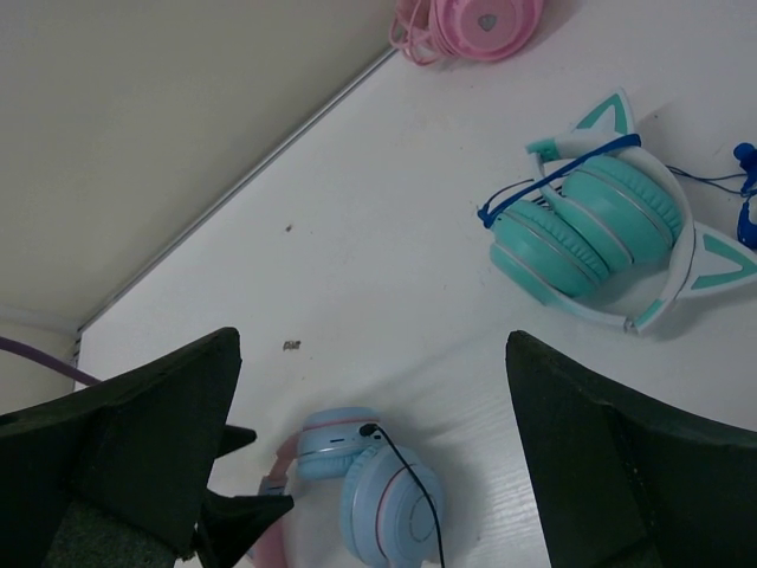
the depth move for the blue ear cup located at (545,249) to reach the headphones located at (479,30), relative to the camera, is farther
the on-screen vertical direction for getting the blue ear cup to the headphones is up
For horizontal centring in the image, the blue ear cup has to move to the left.
